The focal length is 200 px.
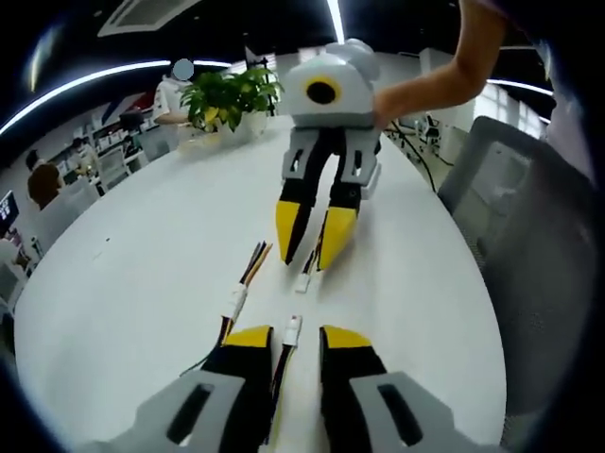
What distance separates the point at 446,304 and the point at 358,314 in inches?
3.33

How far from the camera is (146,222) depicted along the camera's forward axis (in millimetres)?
290

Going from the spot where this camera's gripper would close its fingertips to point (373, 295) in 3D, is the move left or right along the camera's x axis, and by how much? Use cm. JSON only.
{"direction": "right", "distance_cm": 6.6}

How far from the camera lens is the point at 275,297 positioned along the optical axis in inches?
6.36

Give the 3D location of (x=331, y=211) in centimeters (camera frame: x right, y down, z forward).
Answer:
(2.4, -1.5, 14.5)

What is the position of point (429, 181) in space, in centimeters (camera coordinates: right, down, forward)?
(169.0, -65.3, 210.4)

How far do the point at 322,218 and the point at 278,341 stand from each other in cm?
15.9

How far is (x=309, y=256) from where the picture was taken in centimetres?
19.8

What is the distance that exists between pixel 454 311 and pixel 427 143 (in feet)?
14.370

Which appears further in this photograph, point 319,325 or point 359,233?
point 359,233

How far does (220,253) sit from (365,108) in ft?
0.674

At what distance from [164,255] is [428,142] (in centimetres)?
449.6

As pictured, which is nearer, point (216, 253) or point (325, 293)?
point (325, 293)

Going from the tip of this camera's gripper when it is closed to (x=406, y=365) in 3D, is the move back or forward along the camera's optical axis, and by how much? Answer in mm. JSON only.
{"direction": "back", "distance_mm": 24}

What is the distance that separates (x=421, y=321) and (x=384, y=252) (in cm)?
8.3

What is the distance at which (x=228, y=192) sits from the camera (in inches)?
13.32

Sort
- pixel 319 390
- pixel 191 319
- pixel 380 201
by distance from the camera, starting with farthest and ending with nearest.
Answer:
pixel 380 201 > pixel 191 319 > pixel 319 390

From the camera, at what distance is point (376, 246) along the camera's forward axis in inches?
7.82

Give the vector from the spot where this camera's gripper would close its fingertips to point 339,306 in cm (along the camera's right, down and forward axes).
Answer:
(3.5, 0.9, 2.5)

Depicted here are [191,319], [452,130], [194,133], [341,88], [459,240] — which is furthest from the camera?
[452,130]

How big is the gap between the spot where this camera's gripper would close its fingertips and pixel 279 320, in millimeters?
30

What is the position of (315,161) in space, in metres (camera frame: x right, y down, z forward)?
(0.015, -0.064, 0.172)

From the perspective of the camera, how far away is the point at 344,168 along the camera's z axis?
0.506 feet

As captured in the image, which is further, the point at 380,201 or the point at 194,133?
the point at 194,133

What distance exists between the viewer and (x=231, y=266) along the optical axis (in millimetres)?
194

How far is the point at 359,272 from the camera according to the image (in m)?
0.175

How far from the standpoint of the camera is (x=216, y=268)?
19.3cm
